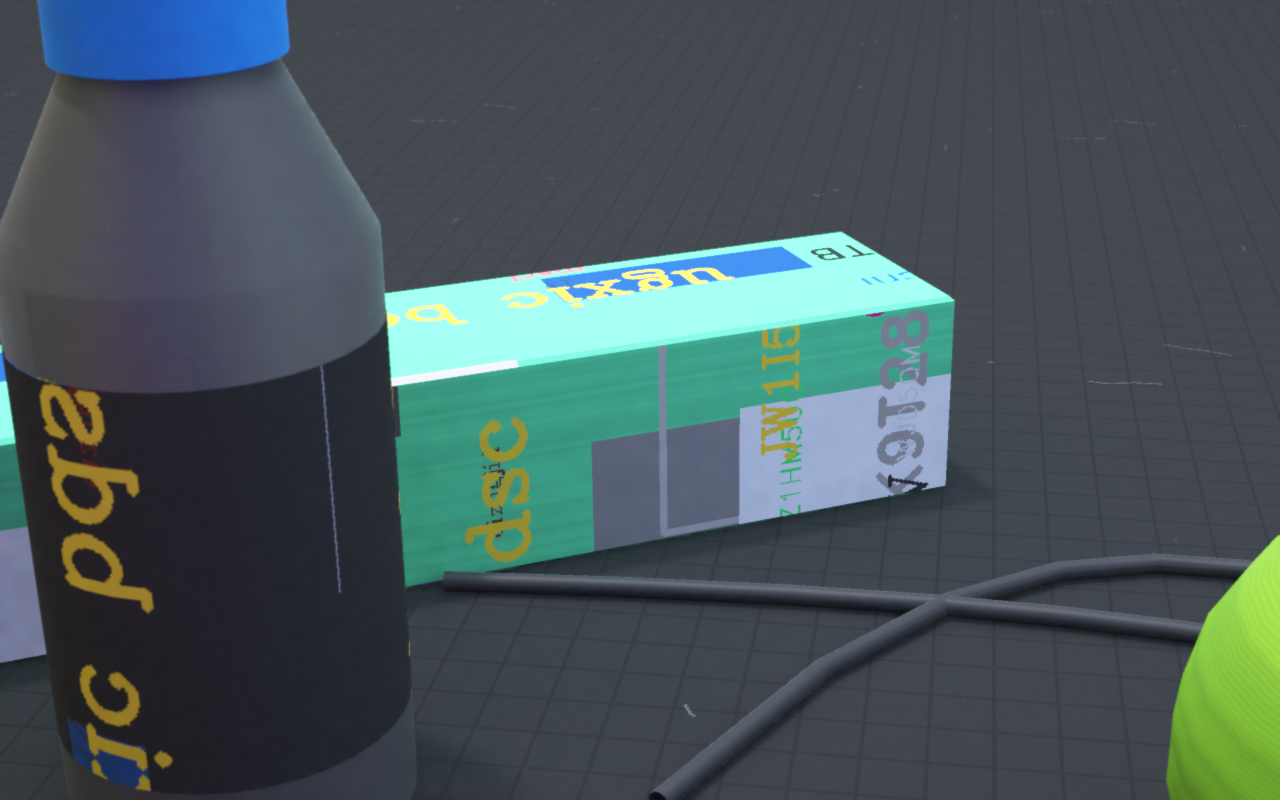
Of the two, point 751,38 and point 670,704, which is closest to the camera?
point 670,704
Out of point 377,662 and point 608,346, which one is the farther away?
point 608,346
Give me the depth of point 276,206. In cm, please.
23.6
the depth at point 993,591 in cm?
33.2
Give me the range from the camera to point 365,69. In cm, please.
73.5
